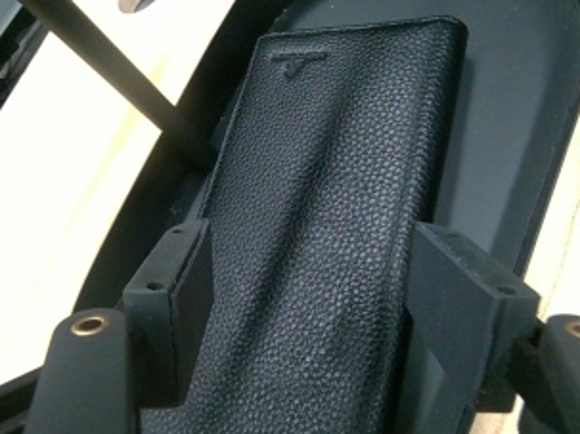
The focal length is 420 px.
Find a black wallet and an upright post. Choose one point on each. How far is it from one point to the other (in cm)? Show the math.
Black wallet: at (332, 192), depth ≈ 16.2 cm
Upright post: at (123, 81), depth ≈ 15.6 cm
Offset in the image plane ≈ 8.9 cm
Depth offset = 16.2 - 15.6 = 0.6 cm
Distance = √(offset in the image plane² + depth offset²) = √(8.9² + 0.6²) = 8.9 cm
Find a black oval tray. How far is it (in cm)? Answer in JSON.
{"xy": [525, 115], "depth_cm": 15.9}
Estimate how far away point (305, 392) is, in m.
0.140
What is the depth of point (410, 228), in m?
0.146
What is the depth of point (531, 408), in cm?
6.5
